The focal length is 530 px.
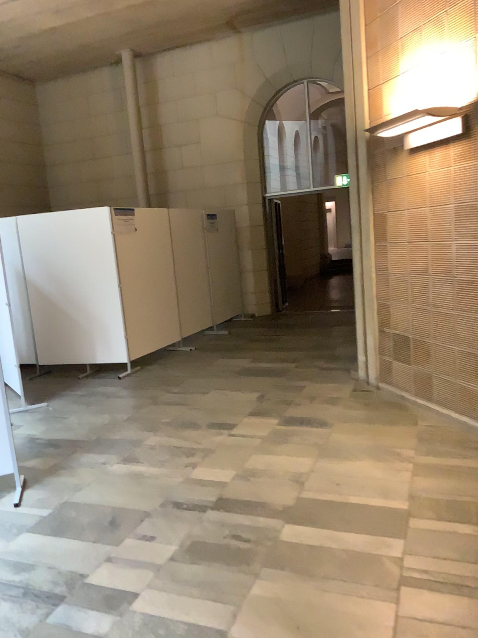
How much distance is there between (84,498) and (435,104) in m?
3.43

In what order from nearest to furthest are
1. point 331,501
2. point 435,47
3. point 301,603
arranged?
point 301,603, point 331,501, point 435,47

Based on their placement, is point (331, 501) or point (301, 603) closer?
point (301, 603)

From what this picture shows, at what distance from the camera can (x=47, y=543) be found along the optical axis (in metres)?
2.73

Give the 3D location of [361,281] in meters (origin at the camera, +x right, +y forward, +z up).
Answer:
(1.12, 4.88, 0.33)

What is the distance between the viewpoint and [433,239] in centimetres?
385

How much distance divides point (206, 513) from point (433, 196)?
2.64 metres

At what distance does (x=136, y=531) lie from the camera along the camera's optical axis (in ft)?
9.09

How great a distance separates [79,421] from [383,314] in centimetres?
282

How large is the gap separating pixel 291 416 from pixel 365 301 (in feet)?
4.23

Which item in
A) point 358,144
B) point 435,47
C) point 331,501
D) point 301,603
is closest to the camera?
point 301,603

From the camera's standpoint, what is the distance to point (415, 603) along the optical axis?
2.12m

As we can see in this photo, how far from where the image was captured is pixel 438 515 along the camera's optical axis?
2709 millimetres

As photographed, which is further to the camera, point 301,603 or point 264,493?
point 264,493

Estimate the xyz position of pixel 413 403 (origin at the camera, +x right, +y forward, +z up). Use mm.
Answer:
(1431, 4367, -714)

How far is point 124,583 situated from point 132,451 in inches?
60.1

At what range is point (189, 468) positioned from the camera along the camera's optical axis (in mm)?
3471

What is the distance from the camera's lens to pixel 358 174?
183 inches

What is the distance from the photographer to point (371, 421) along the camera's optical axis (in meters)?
4.07

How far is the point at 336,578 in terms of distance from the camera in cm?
230

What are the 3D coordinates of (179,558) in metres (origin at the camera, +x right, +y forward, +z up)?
(-0.29, 2.51, -1.14)

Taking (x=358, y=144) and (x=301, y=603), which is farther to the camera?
(x=358, y=144)

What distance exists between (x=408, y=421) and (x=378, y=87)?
8.76 ft
